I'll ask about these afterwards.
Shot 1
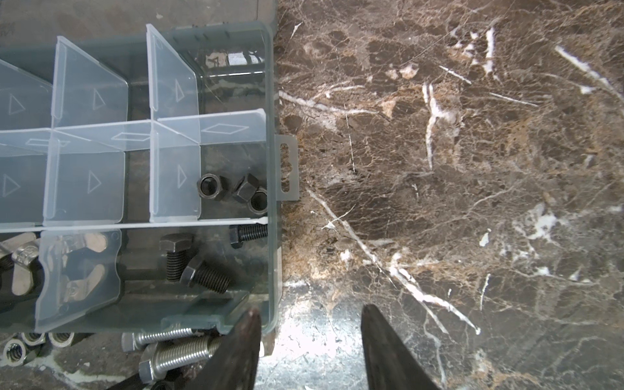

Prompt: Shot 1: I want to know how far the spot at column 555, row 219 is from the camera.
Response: 176 mm.

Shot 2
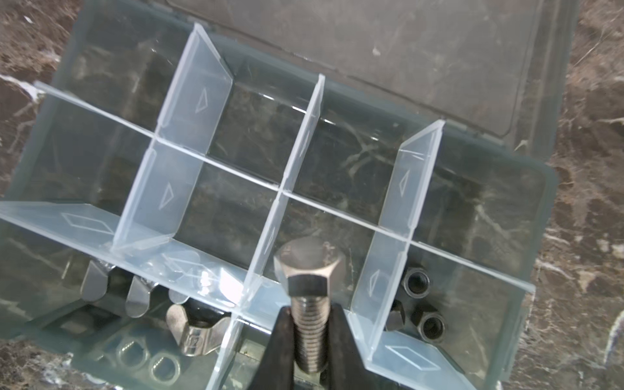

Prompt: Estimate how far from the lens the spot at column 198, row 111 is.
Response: 146 mm.

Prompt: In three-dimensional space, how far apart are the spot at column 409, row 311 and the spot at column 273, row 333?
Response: 134 mm.

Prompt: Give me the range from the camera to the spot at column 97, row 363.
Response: 123 mm.

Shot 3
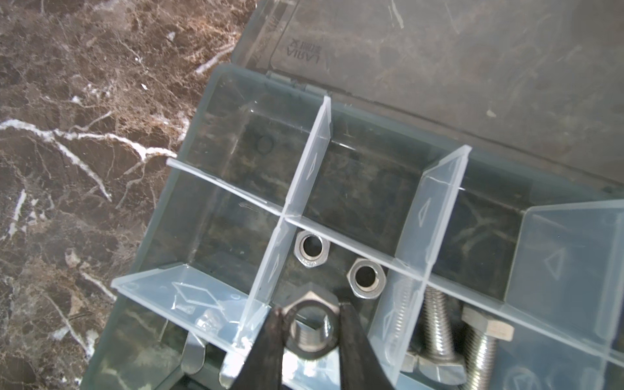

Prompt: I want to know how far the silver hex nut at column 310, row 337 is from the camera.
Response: 93 mm.

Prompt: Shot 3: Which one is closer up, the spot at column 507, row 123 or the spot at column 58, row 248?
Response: The spot at column 507, row 123.

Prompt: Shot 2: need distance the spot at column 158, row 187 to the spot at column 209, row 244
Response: 58 mm.

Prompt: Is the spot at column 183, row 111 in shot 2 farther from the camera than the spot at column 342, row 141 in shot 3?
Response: No.

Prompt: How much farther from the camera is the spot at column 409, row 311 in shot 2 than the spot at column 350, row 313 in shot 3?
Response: 83 mm.

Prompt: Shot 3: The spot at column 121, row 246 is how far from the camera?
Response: 182 mm.

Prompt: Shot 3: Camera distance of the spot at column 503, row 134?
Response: 158 mm.

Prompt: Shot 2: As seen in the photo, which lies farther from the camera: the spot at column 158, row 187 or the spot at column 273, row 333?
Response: The spot at column 158, row 187.

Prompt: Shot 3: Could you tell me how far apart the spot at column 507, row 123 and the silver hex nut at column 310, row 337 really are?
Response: 188 mm.

